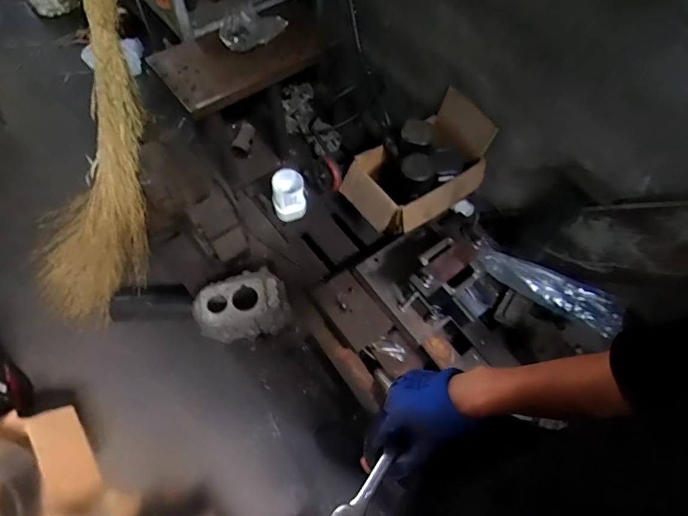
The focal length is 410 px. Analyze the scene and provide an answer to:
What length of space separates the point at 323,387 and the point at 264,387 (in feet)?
0.62

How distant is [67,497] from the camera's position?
109.2cm

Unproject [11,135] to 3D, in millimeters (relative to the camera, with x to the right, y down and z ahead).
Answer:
(-1347, -496, 1682)

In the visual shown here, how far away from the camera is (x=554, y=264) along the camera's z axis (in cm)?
133.9

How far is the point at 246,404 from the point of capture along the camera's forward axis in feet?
4.29

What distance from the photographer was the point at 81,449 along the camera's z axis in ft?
3.75

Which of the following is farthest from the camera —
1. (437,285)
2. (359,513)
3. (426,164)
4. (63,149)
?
(63,149)

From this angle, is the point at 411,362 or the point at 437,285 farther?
the point at 411,362

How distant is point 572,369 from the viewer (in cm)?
44.1

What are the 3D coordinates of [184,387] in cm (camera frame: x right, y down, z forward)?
(-50.5, 40.8, 131.0)

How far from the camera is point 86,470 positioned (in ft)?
3.71

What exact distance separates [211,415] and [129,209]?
682mm

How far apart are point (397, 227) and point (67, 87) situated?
1664 millimetres

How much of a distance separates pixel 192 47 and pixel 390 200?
753 mm

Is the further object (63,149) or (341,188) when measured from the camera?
(63,149)

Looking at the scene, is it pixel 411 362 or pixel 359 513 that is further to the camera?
pixel 411 362

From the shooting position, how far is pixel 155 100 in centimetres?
195.7

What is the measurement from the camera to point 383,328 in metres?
1.32

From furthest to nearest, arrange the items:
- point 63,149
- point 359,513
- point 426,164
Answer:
point 63,149, point 426,164, point 359,513

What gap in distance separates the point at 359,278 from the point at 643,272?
78.1 cm

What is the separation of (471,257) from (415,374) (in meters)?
0.82

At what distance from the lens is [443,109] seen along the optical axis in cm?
130.1

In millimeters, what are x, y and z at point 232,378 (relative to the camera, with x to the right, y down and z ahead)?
(-363, 393, 1352)
